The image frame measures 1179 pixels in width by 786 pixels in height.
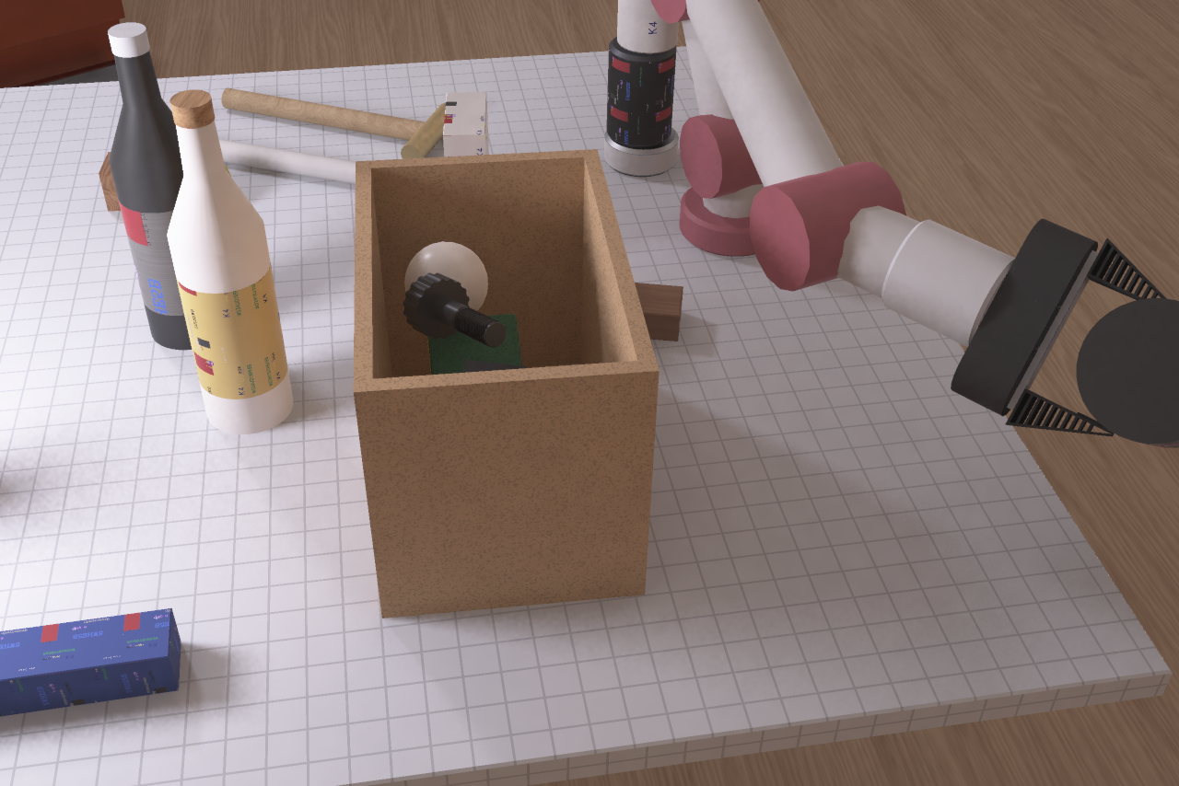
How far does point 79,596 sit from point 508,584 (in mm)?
328

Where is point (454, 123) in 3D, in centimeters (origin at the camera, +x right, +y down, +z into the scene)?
(-12.6, -25.1, 122.1)

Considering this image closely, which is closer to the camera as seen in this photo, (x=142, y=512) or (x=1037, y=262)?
(x=1037, y=262)

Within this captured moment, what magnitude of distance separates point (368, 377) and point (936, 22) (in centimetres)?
288.6

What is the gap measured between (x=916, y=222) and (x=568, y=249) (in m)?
0.30

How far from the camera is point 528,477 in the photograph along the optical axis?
91.3cm

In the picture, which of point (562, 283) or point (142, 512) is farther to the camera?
point (562, 283)

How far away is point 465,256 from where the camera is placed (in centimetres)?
103.7

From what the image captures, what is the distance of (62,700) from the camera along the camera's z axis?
2.993ft

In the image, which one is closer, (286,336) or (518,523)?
(518,523)

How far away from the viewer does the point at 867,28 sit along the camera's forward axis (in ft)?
10.97

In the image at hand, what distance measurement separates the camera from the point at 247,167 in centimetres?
149.9

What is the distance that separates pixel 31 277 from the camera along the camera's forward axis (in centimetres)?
132.2

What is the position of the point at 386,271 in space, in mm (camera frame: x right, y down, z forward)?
(-175, -105, 1131)

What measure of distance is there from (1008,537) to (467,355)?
461 mm

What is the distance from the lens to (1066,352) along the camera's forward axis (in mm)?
2304

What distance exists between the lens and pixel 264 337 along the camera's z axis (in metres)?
1.09
